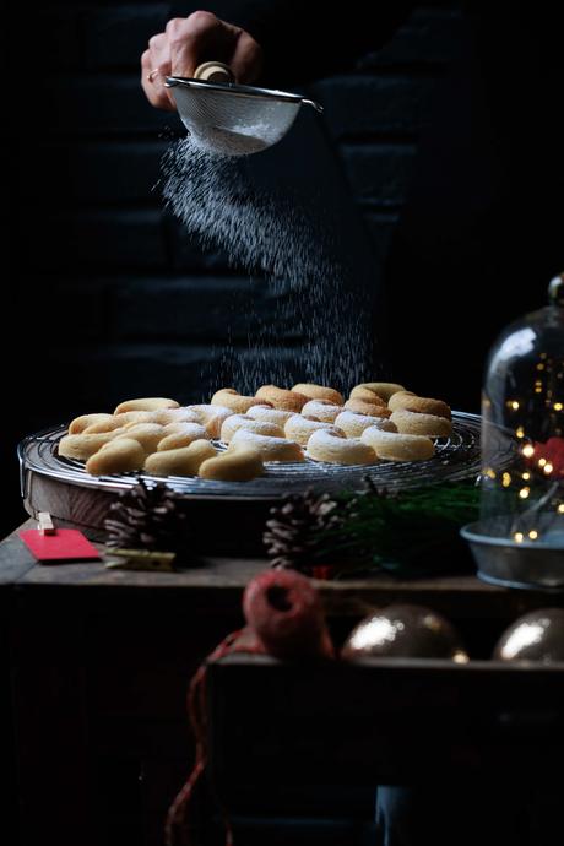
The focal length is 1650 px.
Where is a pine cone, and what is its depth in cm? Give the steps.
Pixel: (148, 521)
Endpoints: (110, 511), (190, 532)
Apparent size = sqrt((190 - 110)^2 + (532 - 511)^2) = 83 px
Actual size ≈ 4.9 cm
Depth = focal length * actual size / apparent size = 1650 * 4.9 / 83 = 97.4 cm
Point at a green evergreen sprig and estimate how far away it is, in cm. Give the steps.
Pixel: (395, 532)
Endpoints: (289, 557), (476, 518)
Apparent size = sqrt((476 - 289)^2 + (557 - 518)^2) = 191 px
Actual size ≈ 10.9 cm
Depth = focal length * actual size / apparent size = 1650 * 10.9 / 191 = 94.2 cm
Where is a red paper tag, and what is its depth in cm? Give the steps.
Pixel: (59, 544)
Endpoints: (21, 538), (97, 549)
Apparent size = sqrt((97 - 21)^2 + (549 - 538)^2) = 77 px
Actual size ≈ 4.6 cm
Depth = focal length * actual size / apparent size = 1650 * 4.6 / 77 = 98.6 cm
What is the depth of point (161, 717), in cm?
92.8
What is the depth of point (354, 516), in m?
0.958
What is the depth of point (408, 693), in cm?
78.7
